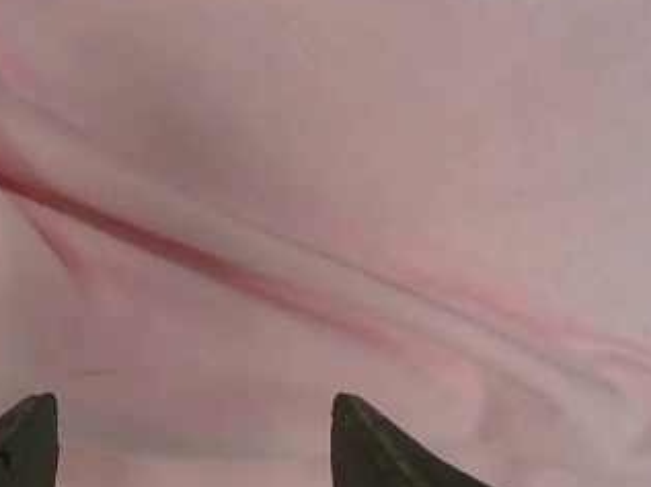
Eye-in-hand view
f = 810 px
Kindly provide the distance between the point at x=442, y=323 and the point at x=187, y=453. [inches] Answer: Somewhere around 3.0 in.
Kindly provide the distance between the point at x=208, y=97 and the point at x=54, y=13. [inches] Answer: Somewhere around 1.6 in.
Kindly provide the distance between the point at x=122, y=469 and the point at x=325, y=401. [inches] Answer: Somewhere around 2.3 in.
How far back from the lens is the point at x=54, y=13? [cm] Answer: Roughly 18.5 cm from the viewpoint.
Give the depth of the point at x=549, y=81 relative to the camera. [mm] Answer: 208 mm, roughly.
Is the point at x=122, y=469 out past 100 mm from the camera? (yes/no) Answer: yes
